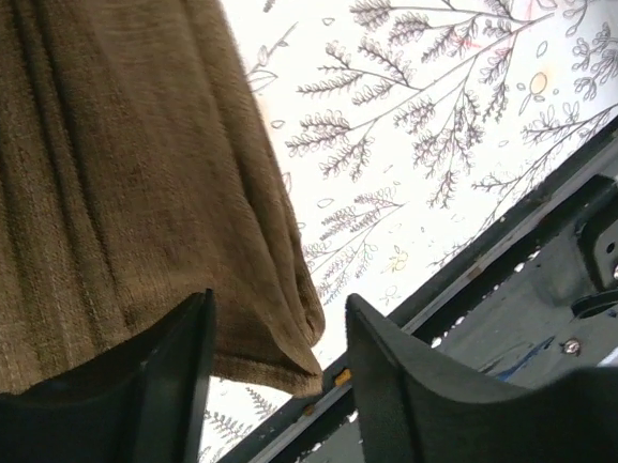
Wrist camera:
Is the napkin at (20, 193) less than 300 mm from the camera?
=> Yes
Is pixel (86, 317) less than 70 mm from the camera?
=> No
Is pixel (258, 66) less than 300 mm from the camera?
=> Yes
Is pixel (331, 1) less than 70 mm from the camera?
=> No
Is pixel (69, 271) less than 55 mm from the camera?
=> No
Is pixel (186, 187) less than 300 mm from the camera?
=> Yes
